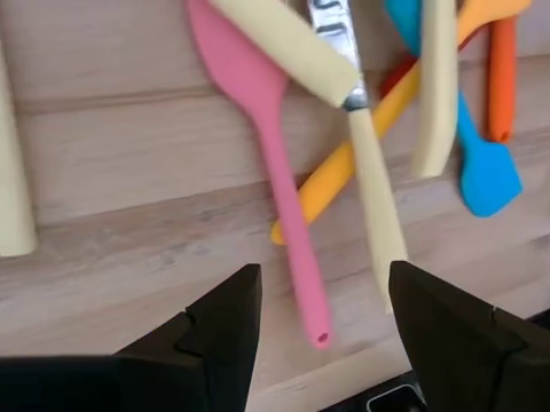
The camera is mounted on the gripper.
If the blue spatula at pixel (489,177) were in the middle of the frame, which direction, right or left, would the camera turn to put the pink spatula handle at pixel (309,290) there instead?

left

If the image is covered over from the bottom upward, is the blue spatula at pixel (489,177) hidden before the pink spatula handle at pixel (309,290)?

no

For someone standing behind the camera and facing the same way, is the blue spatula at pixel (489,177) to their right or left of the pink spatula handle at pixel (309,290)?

right

